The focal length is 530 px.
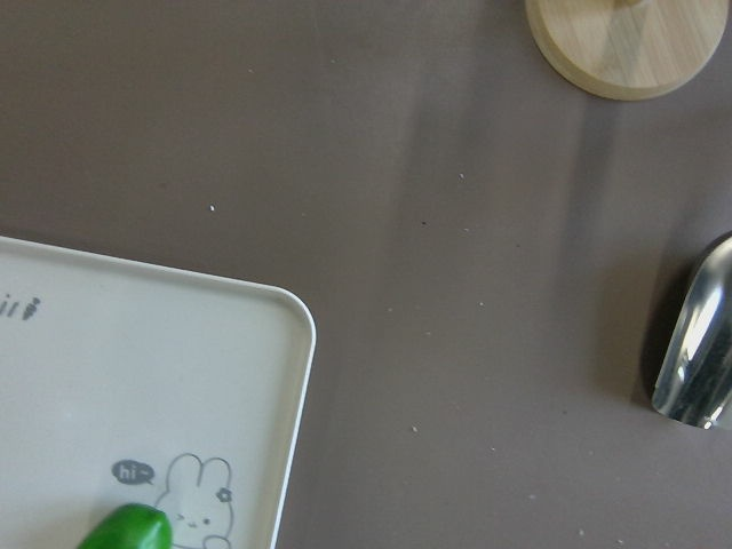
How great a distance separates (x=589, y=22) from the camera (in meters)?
0.378

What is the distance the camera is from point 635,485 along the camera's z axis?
14.71 inches

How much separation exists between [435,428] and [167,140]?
0.277 meters

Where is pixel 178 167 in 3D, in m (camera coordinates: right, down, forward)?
(-0.133, -0.074, 0.373)

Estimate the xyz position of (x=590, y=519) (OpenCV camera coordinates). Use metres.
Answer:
(0.157, 0.174, 0.371)

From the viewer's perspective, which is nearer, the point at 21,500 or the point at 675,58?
the point at 21,500

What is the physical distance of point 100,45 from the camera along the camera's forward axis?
14.77 inches

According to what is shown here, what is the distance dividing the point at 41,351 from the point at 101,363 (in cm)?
4.1

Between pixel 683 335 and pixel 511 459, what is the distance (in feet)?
0.469

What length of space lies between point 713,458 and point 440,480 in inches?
7.76

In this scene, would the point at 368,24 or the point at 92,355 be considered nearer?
the point at 92,355

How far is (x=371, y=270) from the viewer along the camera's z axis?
374 millimetres

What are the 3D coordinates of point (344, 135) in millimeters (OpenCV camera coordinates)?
(-16, -98, 379)

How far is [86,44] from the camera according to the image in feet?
1.229

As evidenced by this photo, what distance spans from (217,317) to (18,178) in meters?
0.169

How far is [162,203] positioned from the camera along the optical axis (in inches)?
14.60

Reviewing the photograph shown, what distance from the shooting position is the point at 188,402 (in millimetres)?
362

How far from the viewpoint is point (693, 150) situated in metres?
0.388

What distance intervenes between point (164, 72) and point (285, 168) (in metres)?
0.110

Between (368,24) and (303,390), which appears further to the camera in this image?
(368,24)

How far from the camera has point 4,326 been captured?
0.359 metres
